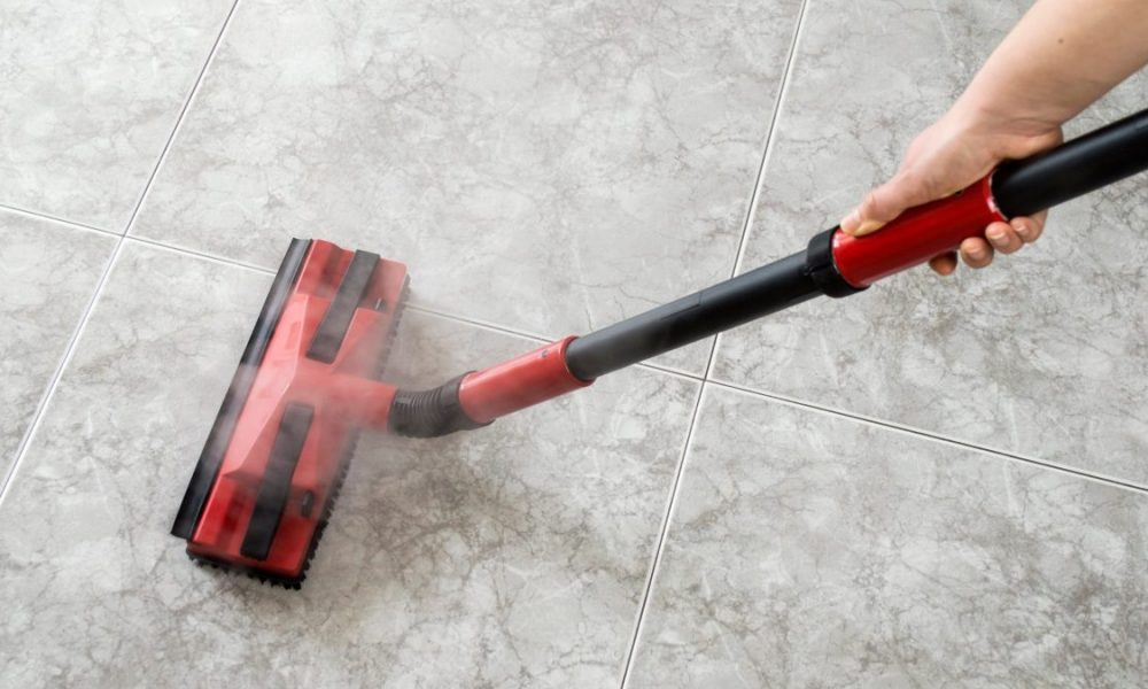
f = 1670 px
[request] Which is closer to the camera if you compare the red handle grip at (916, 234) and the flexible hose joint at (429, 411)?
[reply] Pretty sure it's the red handle grip.
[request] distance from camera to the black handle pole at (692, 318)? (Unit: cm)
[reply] It's 118.5 cm away.
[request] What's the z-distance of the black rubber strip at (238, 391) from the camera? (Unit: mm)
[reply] The camera is 1405 mm from the black rubber strip at (238, 391).
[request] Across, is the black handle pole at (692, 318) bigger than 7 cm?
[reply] Nope.
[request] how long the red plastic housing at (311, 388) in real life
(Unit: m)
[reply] 0.276 m end to end.
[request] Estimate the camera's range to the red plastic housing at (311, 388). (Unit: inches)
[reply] Approximately 53.3 in.
